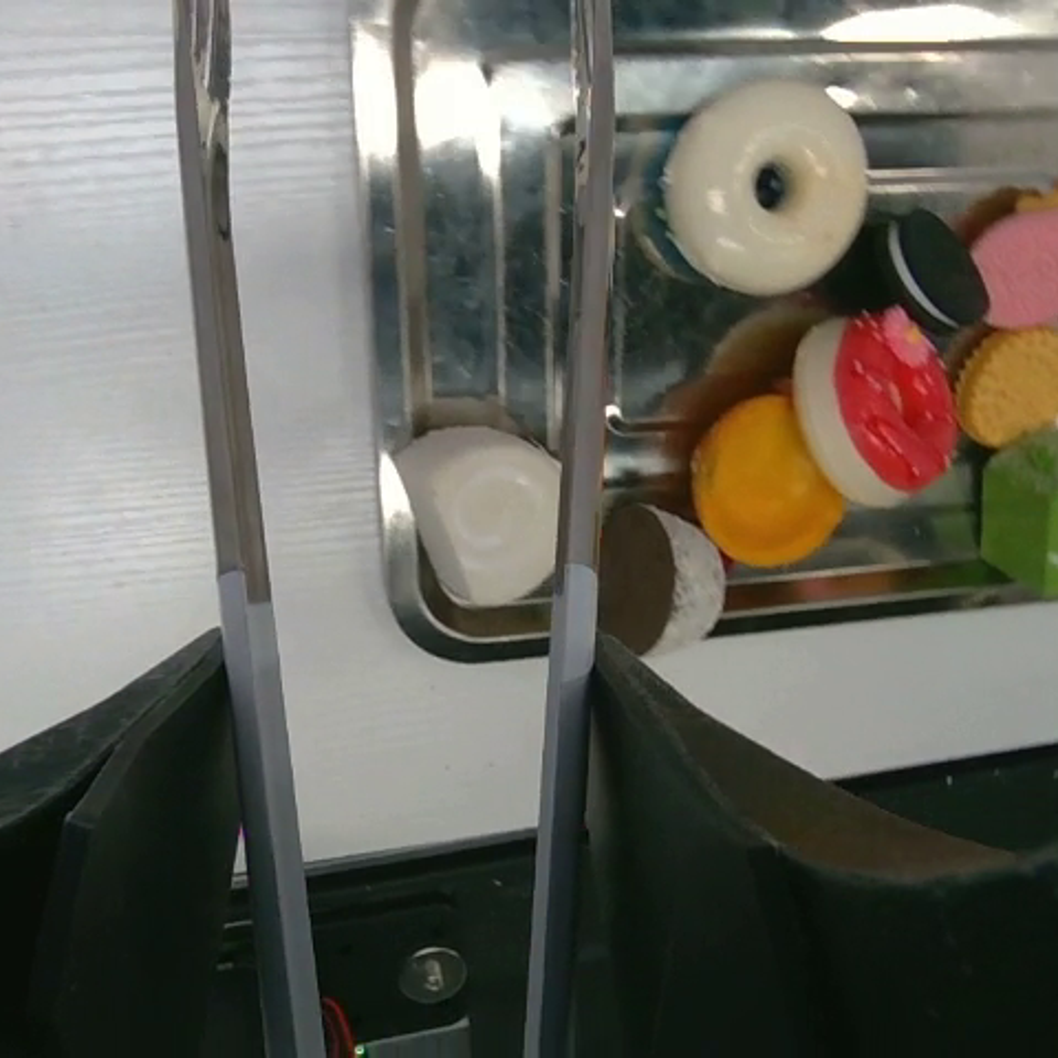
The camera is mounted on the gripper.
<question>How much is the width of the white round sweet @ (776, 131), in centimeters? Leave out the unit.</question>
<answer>6.9</answer>
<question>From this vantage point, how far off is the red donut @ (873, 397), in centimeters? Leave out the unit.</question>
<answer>31.6</answer>
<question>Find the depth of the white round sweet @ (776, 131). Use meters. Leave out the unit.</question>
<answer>0.306</answer>
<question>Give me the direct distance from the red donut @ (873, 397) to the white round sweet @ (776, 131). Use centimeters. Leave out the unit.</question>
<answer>9.2</answer>
